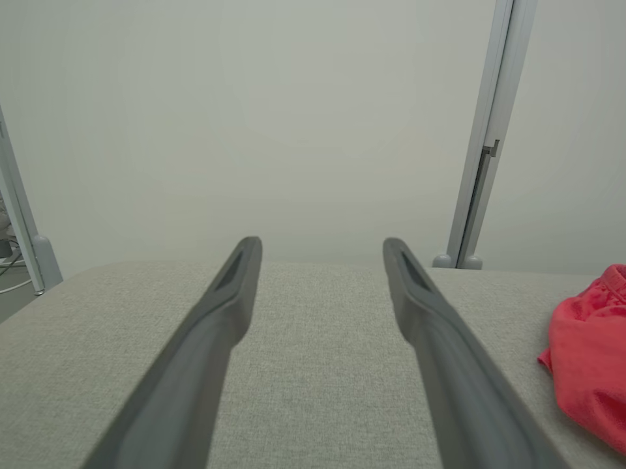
Which of the two, point (14, 38) or point (604, 313), is further from the camera?
[1] point (14, 38)
[2] point (604, 313)
[1]
Which one is more in the foreground, point (306, 18) or point (357, 323)?
[1] point (306, 18)
[2] point (357, 323)
[2]
dist point (373, 286) to point (306, 18)?
[1] 48.6 cm
[2] 106.3 cm
[1]
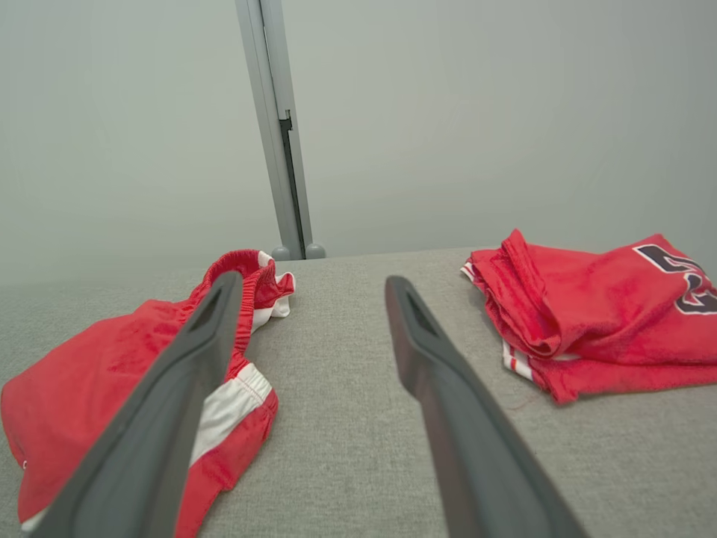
Which of the two, point (249, 144) or point (636, 468), is further from the camera?
[1] point (636, 468)
[2] point (249, 144)
[2]
Which one is more in the foreground, point (642, 268) or point (193, 69)?
[1] point (642, 268)
[2] point (193, 69)
[1]
dist point (638, 441) to point (497, 186)?
[1] 89.8 cm
[2] 53.1 cm
[3] 151.9 cm
[2]
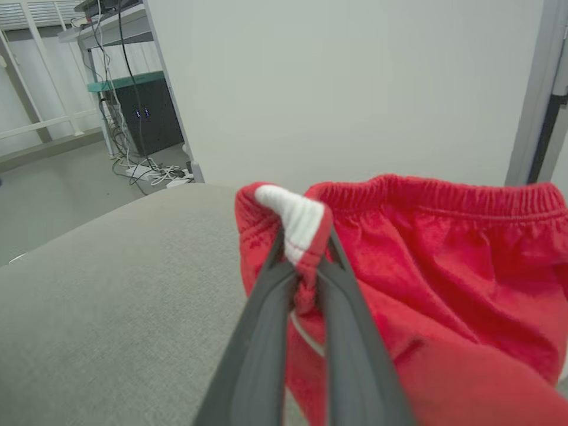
Which of the two, point (16, 367) or point (481, 51), is further from the camera?
[1] point (481, 51)
[2] point (16, 367)
[1]
Which one is more in the foreground, point (548, 200) or point (438, 158)?
[1] point (438, 158)
[2] point (548, 200)
[2]
dist point (375, 87) to point (481, 51)?
[1] 10.7 cm
[2] 19.4 cm
[2]
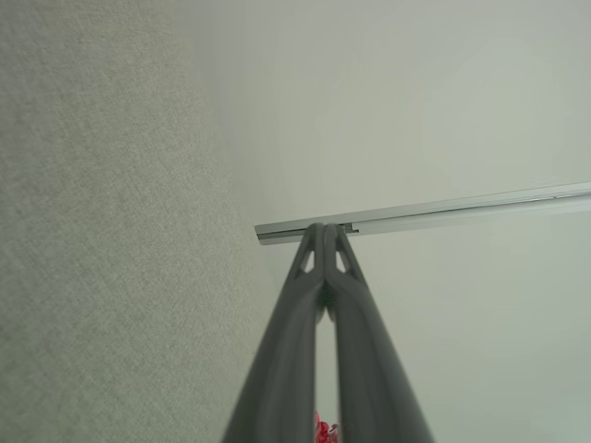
Which of the two, point (12, 280) or point (513, 384), is further from the camera?
[1] point (513, 384)
[2] point (12, 280)
[1]
Which one is more in the foreground, point (265, 63) or point (193, 264)?
[1] point (265, 63)
[2] point (193, 264)
[2]
dist point (193, 264) to point (265, 63)?
[1] 23.5 cm
[2] 49.4 cm
[2]
